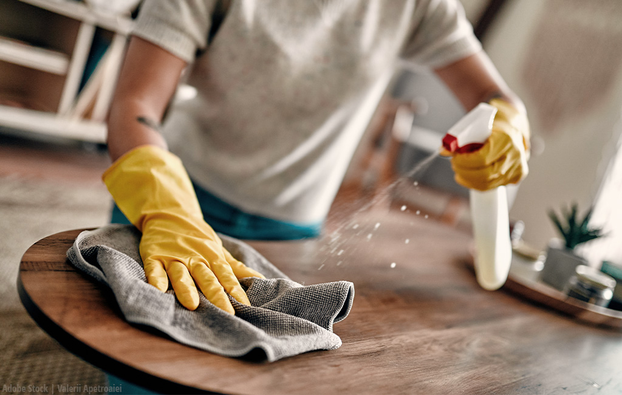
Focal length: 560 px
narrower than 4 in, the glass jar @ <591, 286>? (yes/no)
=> Yes.
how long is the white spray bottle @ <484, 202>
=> 10.2 in.
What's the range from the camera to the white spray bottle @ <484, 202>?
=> 31.8 in.
